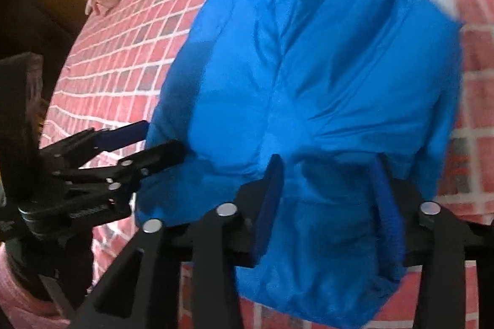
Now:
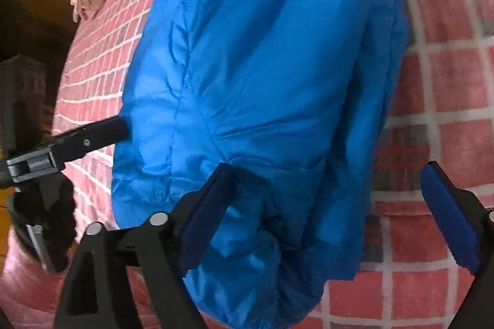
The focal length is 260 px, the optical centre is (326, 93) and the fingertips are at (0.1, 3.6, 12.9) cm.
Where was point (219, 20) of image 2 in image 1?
[318, 28]
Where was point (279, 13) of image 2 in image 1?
[378, 32]
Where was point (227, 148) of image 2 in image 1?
[332, 145]
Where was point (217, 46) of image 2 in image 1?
[320, 52]
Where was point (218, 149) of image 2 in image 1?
[319, 147]
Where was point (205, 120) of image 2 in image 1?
[304, 119]
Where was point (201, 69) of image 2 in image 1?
[300, 71]
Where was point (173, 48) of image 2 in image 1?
[260, 47]
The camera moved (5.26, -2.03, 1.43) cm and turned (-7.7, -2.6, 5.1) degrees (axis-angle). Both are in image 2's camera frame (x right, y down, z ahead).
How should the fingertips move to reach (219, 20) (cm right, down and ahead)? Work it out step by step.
Same point in image 1: (318, 28)
Lens distortion: too large to triangulate
Depth by eye ≈ 13.0 cm
Right of the camera ≈ -5.9 cm
Down from the camera ≈ -4.0 cm
From the fingertips = (right, down, depth) - fingertips = (-5.9, -4.0, 13.0) - (0.1, 3.6, 12.9) = (-6.0, -7.6, 0.1) cm
Between the fingers? no
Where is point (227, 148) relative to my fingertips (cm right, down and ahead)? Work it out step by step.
Same point in image 1: (332, 145)
Lens distortion: small
Without the rotation = (332, 145) rotated by (7.7, 2.6, -5.1) degrees = (347, 108)
Disparity in x = 347 - 227 = 120 px
Pixels from centre = 347 - 326 = 21 px
Depth = (focal length * move right - pixels from centre * move ahead) / disparity = (260 * 5.26 - 21 * 1.43) / 120 = (1367.6 - 30.03) / 120 = 1337.57 / 120 = 11.1 cm
Right of the camera ≈ -4.6 cm
Down from the camera ≈ 2.5 cm
From the fingertips = (right, down, depth) - fingertips = (-4.6, 2.5, 11.1) - (0.1, 3.6, 12.9) = (-4.7, -1.1, -1.8) cm
Between the fingers? maybe
